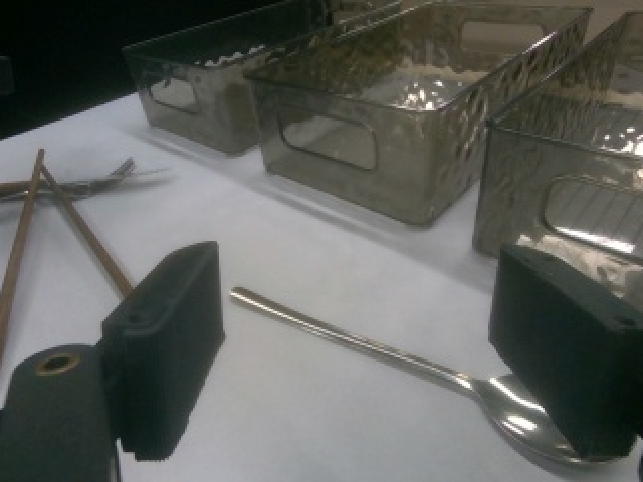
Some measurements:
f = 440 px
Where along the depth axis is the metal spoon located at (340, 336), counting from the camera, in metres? 0.212 m
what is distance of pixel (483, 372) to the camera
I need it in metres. 0.190 m
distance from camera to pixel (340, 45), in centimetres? 37.3 cm
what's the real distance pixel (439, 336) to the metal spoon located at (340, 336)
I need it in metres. 0.047 m
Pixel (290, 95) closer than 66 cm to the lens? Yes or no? Yes
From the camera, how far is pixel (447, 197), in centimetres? 27.7 cm
